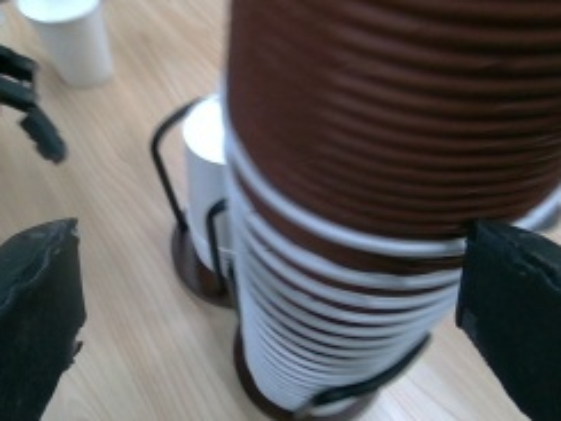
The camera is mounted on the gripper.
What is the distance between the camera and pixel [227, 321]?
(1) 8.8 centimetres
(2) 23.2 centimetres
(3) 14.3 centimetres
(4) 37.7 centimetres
4
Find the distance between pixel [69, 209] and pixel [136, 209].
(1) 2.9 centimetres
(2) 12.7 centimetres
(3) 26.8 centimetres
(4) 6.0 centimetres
4
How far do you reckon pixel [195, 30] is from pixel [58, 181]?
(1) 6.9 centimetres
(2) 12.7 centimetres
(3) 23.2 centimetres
3
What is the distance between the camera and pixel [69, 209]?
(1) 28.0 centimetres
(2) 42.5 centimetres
2
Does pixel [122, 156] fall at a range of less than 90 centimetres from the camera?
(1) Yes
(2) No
1
